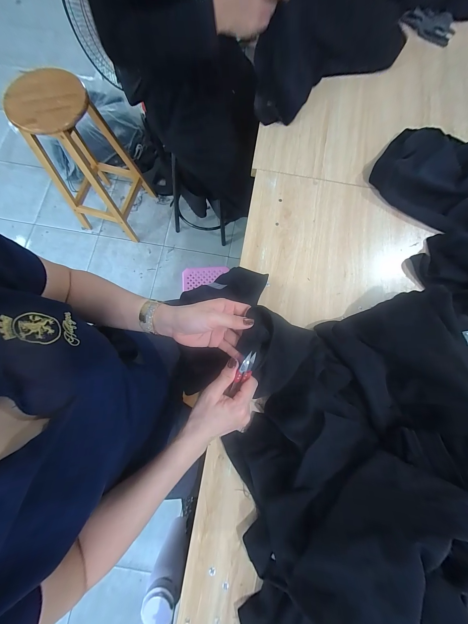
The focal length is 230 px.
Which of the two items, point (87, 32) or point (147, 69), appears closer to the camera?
point (147, 69)

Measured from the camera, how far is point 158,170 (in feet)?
4.607

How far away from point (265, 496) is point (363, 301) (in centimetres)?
43.2

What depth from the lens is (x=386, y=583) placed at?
0.258 meters

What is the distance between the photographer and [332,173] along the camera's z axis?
583mm

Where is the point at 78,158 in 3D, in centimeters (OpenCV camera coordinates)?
(-59.4, -58.7, 87.2)

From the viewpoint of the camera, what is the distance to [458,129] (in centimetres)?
62.7

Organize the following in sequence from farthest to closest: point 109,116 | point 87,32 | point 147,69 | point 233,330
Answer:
point 109,116 > point 87,32 > point 147,69 > point 233,330

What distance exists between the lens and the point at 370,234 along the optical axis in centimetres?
55.1

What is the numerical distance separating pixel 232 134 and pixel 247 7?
255mm

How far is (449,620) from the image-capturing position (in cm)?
23.4

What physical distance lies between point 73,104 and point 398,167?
1057mm

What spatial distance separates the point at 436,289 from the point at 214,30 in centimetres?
69.5

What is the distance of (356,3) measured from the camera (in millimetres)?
659

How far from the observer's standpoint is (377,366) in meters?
0.406

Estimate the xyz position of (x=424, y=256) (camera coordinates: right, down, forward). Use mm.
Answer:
(431, -125, 524)

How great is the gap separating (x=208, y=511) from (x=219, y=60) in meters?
0.971

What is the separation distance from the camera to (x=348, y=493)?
0.321 m

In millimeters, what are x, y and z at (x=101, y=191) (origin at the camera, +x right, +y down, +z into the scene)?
(-585, -536, 1013)

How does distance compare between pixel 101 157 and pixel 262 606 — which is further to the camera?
pixel 101 157

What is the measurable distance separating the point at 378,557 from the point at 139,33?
1080 millimetres

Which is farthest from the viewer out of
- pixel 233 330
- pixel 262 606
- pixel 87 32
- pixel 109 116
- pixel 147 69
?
pixel 109 116

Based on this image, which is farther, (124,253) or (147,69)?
(124,253)
